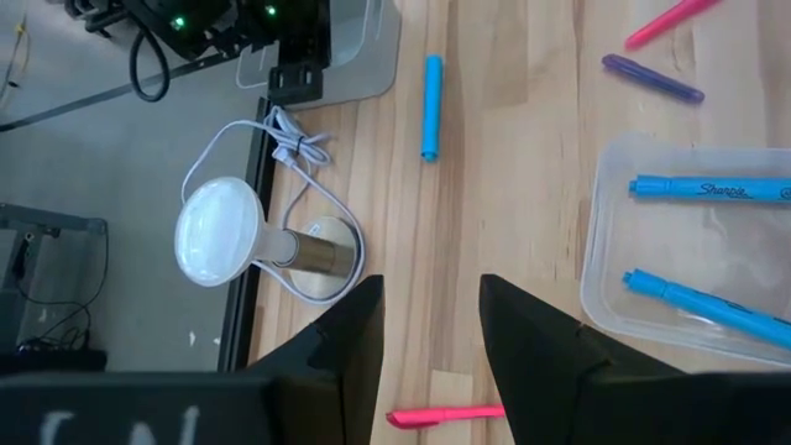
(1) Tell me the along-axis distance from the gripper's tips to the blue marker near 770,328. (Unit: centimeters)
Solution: 13.2 centimeters.
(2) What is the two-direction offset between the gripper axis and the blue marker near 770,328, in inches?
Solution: Right 9.4 inches, then down 3.9 inches.
